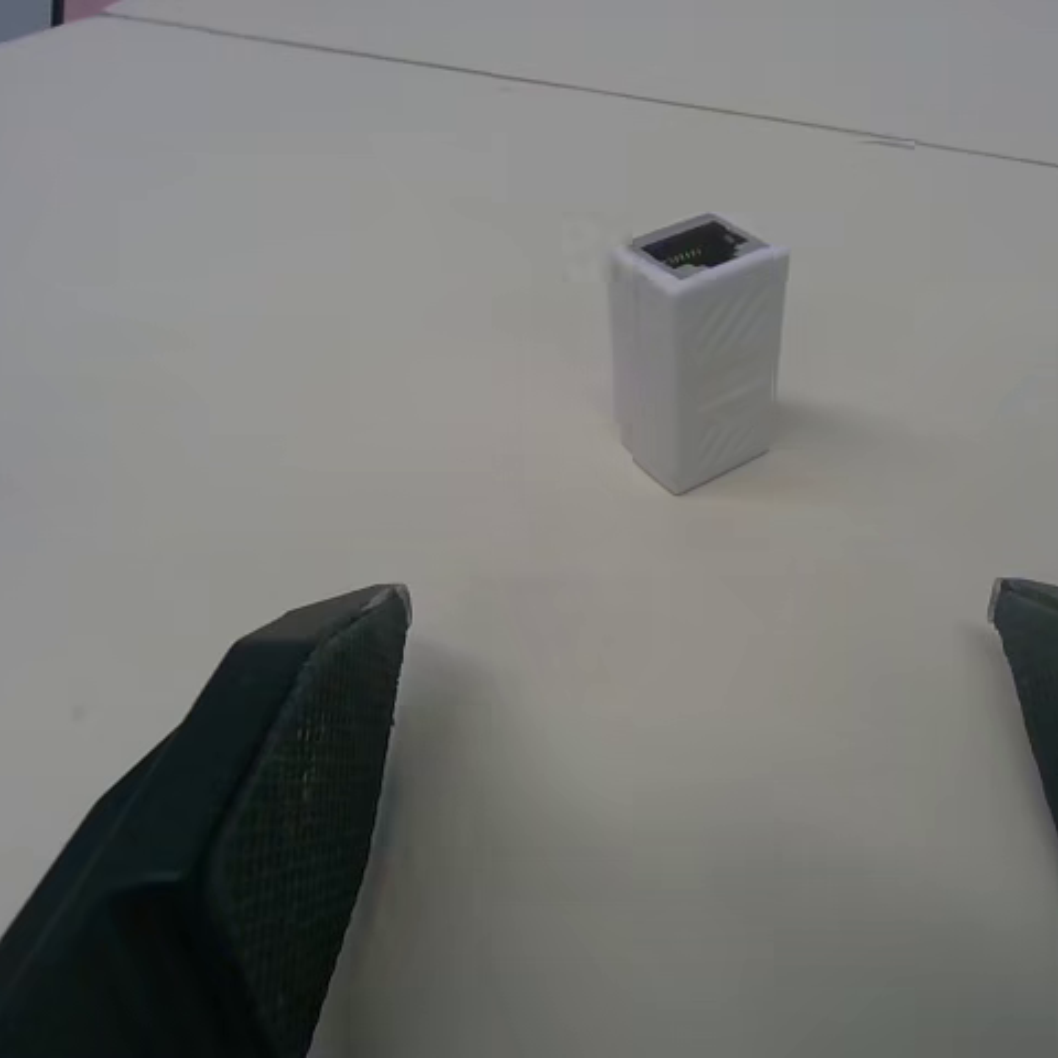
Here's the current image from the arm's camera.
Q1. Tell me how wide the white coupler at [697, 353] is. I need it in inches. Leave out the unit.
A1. 0.9

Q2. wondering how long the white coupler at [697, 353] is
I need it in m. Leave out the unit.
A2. 0.038

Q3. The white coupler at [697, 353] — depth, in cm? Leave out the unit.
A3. 11.4

